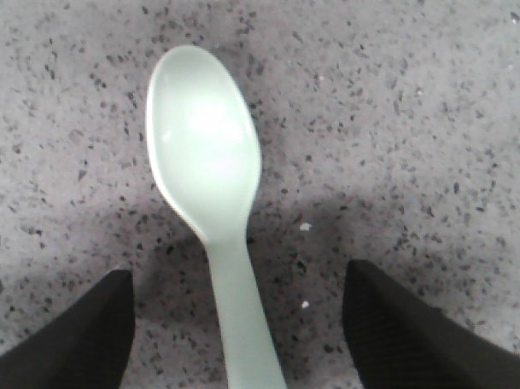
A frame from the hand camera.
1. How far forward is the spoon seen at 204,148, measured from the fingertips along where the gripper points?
0.9 inches
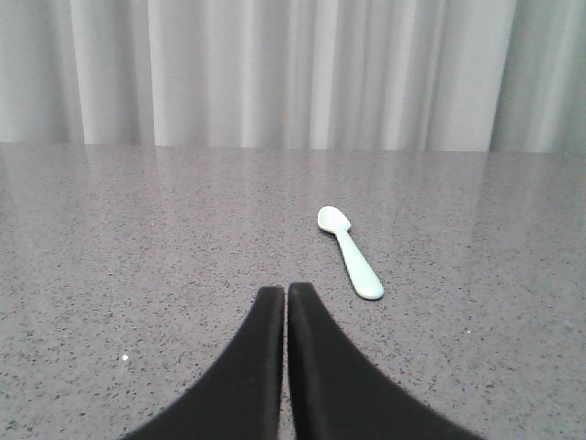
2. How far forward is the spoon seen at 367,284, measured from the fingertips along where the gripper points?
7.9 inches
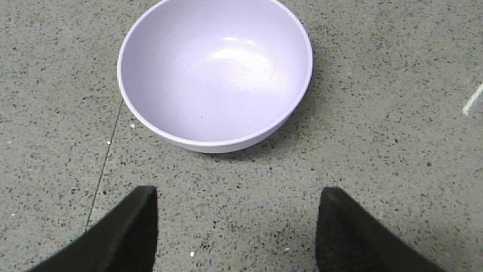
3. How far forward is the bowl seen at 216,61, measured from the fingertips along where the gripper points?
9.1 inches
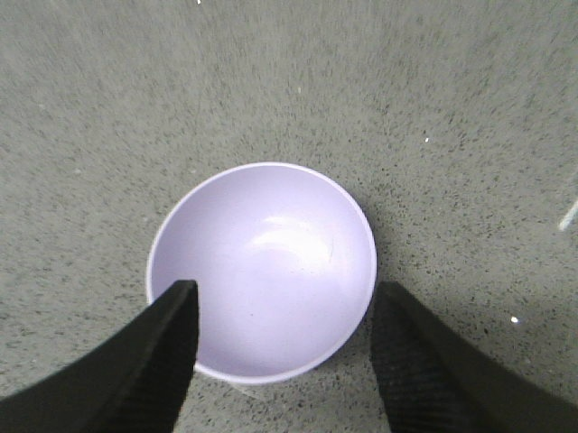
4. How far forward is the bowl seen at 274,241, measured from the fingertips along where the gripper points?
7.2 inches
